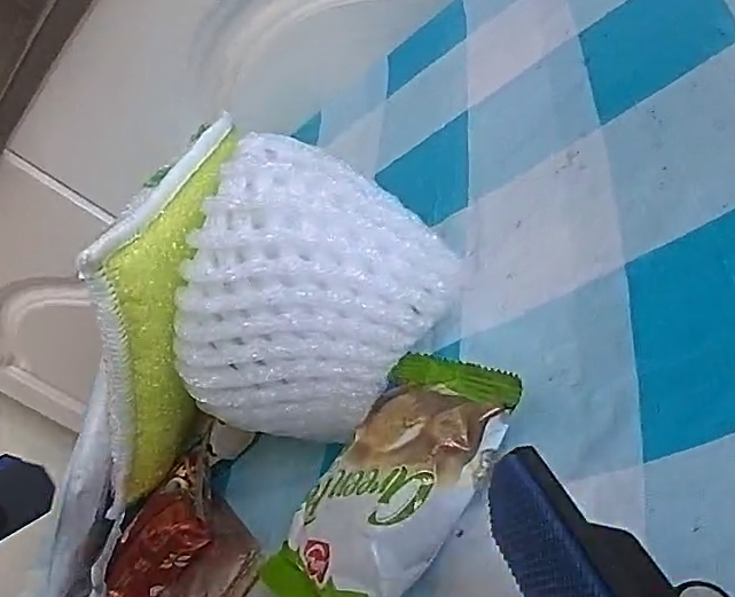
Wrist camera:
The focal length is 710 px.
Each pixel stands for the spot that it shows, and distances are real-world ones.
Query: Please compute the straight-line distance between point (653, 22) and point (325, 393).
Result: 164mm
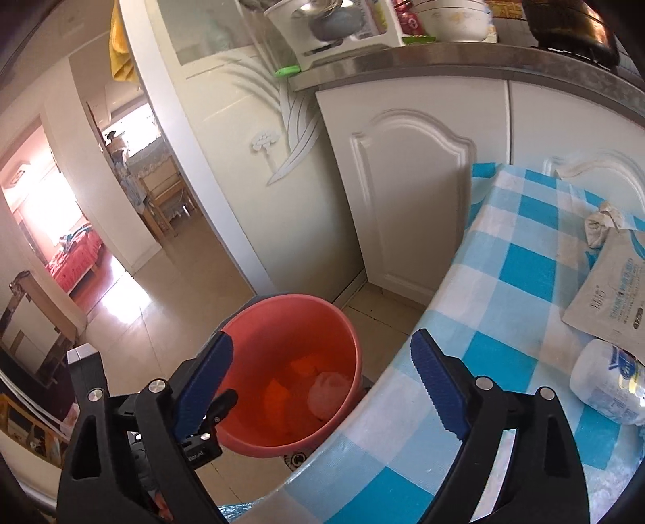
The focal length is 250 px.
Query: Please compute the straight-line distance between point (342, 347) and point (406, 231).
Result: 358mm
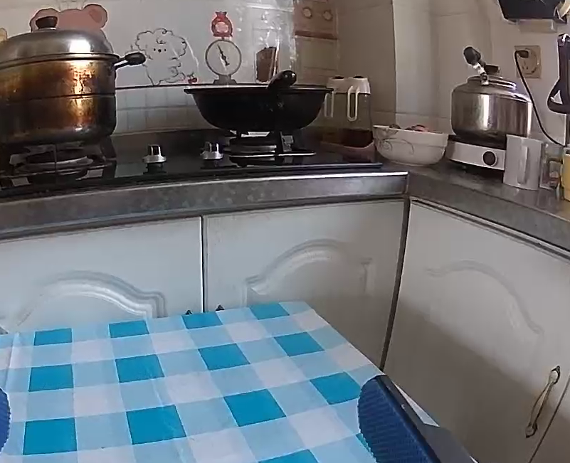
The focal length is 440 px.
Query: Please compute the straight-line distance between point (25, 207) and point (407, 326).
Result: 733mm
